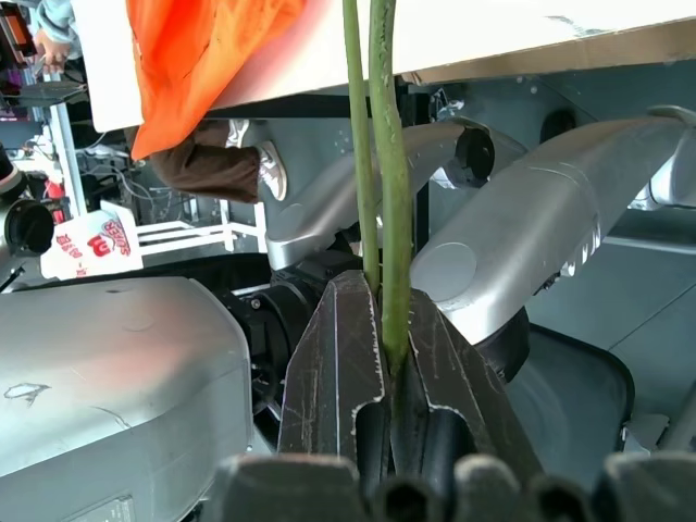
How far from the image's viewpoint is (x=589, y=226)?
1.094ft

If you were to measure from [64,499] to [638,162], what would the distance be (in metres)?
0.461

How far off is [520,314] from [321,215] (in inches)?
8.61

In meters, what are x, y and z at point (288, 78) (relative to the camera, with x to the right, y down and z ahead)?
(-0.032, -0.111, 0.263)

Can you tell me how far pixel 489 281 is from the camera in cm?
28.4

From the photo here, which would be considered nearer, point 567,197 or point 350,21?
point 350,21

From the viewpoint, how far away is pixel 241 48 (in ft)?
0.881

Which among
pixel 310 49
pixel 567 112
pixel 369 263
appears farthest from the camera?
pixel 567 112

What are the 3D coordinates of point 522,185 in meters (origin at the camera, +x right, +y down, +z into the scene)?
(0.143, -0.059, 0.339)

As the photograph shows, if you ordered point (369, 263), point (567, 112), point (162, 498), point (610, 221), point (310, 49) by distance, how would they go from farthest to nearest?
point (567, 112), point (610, 221), point (310, 49), point (162, 498), point (369, 263)

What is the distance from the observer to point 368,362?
63 millimetres

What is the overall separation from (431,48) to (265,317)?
16.3cm

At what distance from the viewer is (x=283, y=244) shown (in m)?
0.427

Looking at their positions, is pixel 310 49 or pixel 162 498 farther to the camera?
pixel 310 49

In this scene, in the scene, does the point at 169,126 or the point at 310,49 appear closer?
the point at 310,49

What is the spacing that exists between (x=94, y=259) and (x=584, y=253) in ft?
4.657

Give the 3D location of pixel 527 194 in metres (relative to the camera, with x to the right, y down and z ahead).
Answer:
(0.144, -0.051, 0.330)

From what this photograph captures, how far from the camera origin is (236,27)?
0.870ft

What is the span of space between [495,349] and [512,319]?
24mm

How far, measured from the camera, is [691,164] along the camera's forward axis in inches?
17.04

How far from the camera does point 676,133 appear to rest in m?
0.417

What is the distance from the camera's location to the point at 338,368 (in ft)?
0.206
